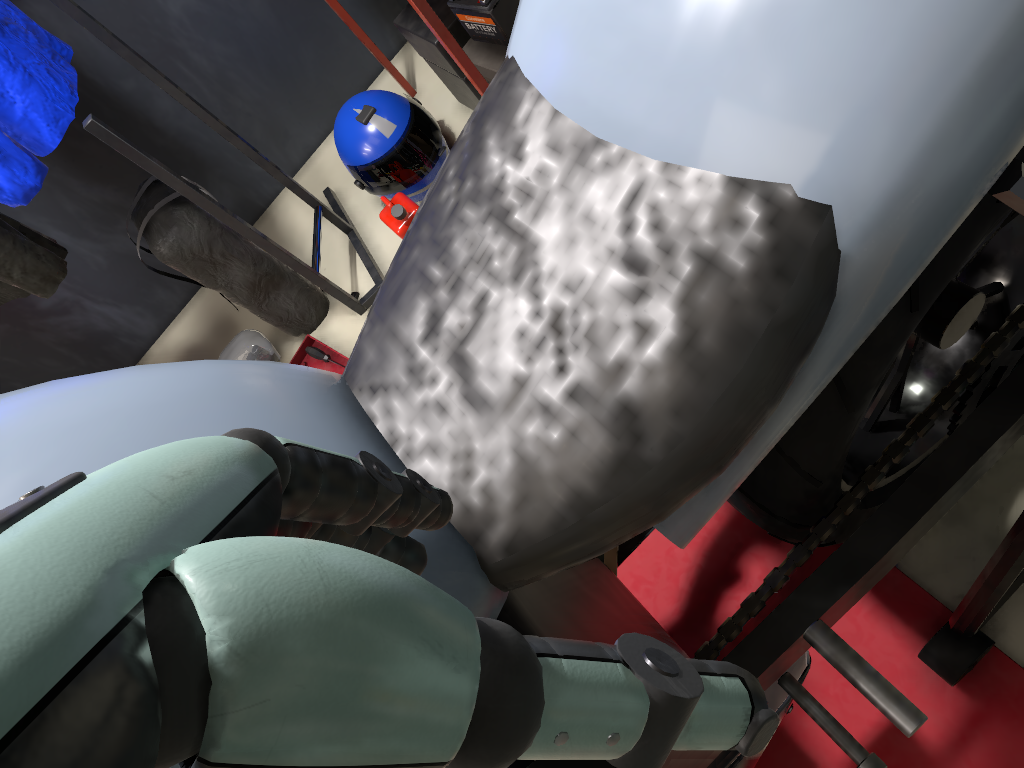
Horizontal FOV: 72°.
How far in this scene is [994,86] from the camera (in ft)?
0.93

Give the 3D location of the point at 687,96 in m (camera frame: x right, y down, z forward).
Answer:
(0.085, -0.139, 0.342)

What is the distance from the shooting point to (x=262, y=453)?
0.11 metres

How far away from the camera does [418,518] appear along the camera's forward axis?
0.17 meters

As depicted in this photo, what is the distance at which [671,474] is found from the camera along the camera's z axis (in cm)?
35.0

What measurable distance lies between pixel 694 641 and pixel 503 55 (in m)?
1.21

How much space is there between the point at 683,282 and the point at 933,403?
1.425 feet

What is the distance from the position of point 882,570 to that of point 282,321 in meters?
1.58

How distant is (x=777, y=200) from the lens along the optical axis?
0.32m

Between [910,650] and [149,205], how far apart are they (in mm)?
1734

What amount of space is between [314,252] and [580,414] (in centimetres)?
156.9

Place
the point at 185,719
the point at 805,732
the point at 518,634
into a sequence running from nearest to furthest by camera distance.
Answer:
the point at 185,719, the point at 518,634, the point at 805,732

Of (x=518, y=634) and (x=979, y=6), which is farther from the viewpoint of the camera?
(x=979, y=6)

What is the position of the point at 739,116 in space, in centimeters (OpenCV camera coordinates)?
(10.5, -12.3, 32.6)

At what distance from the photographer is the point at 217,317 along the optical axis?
2242 millimetres

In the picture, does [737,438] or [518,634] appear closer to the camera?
[518,634]

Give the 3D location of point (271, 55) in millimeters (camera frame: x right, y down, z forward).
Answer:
(-709, -969, 2089)

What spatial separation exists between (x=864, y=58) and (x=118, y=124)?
2.16 metres

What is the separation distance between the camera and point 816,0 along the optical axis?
29.6cm

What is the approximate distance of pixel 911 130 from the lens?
0.29 metres

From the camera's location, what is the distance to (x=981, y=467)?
688mm

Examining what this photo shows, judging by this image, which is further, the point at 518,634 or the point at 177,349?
the point at 177,349

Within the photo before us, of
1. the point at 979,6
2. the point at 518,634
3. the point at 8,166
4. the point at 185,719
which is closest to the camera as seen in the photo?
the point at 185,719
